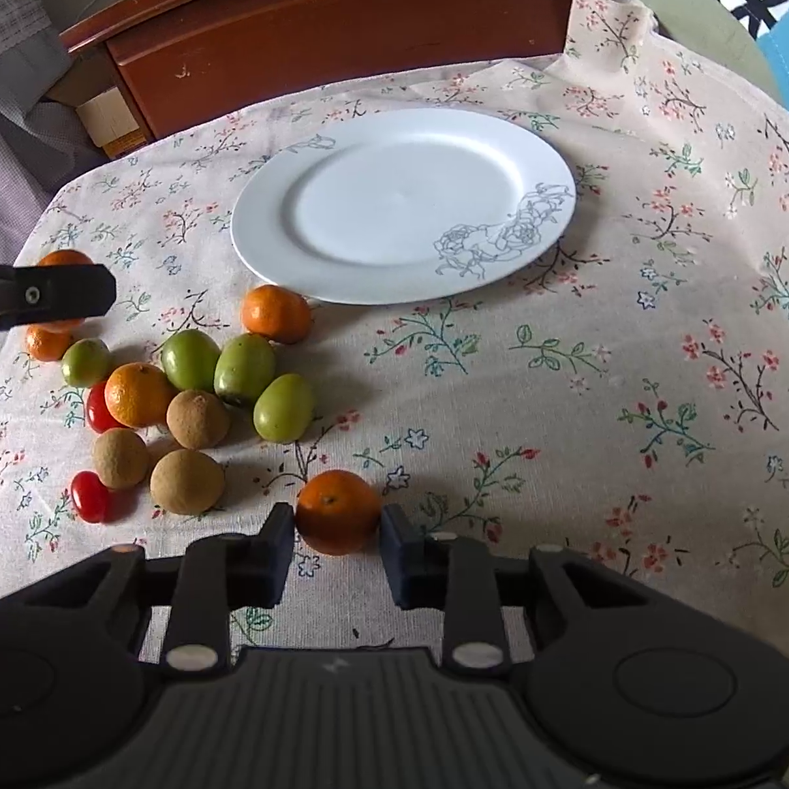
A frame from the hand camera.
Operator: Would you say the white plate @ (404, 205) or the orange fruit @ (339, 508) is farther from the camera?
[a] the orange fruit
[b] the white plate
Robot: b
Operator: Please tell me the depth of the green fruit @ (284, 408) as seen from the camera.
[a] 32.4 centimetres
[b] 11.7 centimetres
[c] 19.5 centimetres
Robot: c
Operator: need width of the orange fruit @ (339, 508)
Robot: 2.5 centimetres
Operator: The green fruit @ (284, 408) less wide than 1 centimetre?
[a] No
[b] Yes
Robot: a
